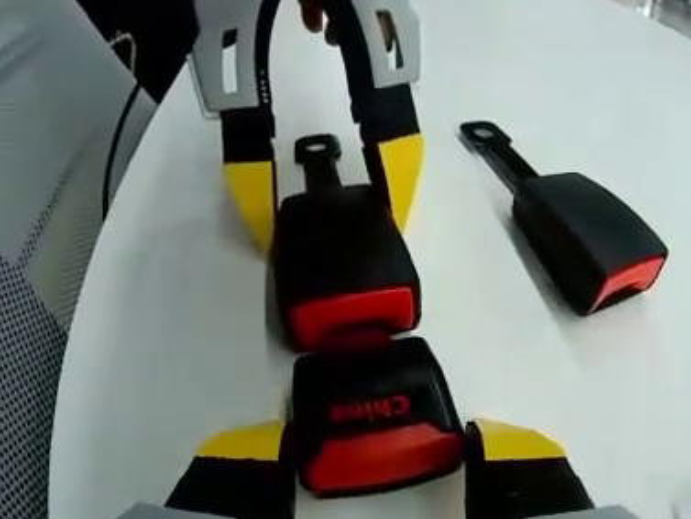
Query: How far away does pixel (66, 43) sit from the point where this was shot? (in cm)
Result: ~22.0 cm
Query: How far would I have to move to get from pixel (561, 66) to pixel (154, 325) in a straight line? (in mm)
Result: ~442 mm
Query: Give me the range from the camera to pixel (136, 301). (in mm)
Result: ~167 mm
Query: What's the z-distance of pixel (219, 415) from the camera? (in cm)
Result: ~13.0 cm
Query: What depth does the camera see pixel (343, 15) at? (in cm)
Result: ~14.0 cm
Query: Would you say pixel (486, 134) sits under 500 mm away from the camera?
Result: yes
